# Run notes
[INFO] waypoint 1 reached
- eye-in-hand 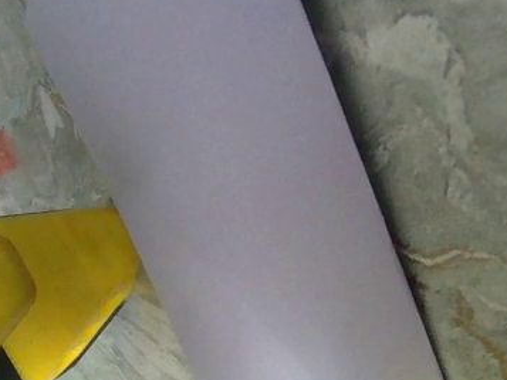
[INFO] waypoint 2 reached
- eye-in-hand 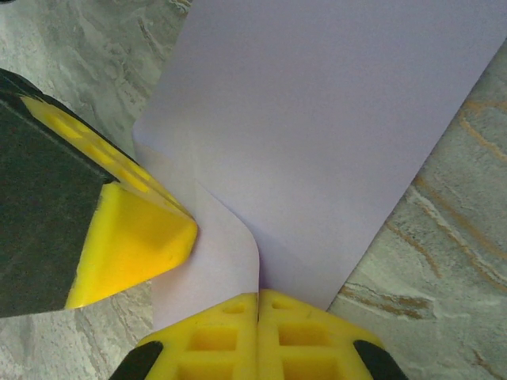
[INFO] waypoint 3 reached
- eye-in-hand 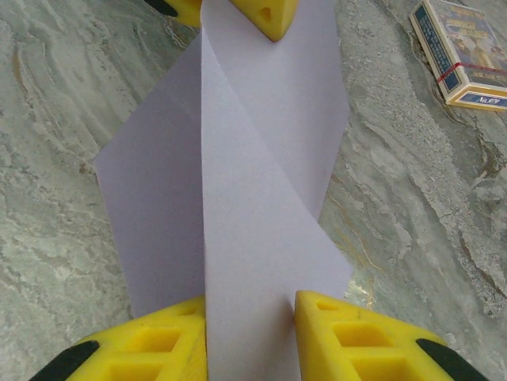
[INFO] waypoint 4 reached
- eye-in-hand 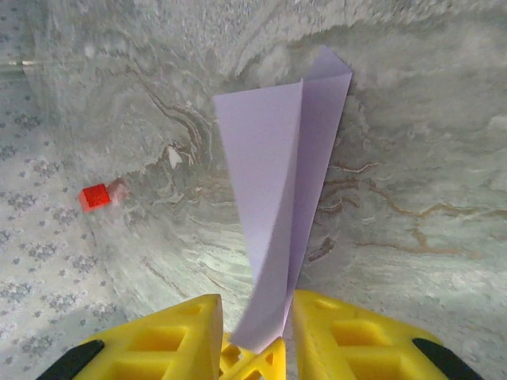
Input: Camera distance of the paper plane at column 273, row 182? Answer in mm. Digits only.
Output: 170
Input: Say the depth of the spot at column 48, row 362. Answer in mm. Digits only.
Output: 606
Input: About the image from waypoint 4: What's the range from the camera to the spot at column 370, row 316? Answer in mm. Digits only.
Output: 73
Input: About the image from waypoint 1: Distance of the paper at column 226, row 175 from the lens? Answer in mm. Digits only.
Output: 103
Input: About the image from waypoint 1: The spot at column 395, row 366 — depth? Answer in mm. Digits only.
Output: 80
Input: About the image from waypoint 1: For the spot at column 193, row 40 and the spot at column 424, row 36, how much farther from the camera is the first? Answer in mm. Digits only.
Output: 35
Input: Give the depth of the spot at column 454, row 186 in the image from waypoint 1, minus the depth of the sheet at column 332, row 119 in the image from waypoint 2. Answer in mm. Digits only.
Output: -25
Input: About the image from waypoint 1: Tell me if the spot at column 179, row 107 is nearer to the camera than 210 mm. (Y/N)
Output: Y.
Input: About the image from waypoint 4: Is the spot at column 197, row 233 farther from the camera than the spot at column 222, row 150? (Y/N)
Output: Y.
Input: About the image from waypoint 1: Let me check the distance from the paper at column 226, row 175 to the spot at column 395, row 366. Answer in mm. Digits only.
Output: 45
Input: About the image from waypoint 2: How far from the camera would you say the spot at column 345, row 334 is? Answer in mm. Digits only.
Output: 66
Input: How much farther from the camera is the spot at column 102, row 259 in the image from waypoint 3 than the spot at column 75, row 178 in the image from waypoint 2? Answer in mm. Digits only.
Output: 41
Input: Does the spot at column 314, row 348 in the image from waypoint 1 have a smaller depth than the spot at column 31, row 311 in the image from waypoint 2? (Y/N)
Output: N.
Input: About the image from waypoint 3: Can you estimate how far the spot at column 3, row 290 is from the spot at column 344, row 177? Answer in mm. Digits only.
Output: 149
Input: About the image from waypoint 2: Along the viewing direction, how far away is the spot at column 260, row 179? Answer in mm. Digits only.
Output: 99
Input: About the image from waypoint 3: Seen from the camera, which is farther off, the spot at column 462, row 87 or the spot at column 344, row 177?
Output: spot at column 462, row 87
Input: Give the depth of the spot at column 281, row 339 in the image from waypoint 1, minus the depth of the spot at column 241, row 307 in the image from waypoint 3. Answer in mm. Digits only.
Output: 27
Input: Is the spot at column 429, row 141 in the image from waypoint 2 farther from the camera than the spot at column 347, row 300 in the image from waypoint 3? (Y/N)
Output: N.
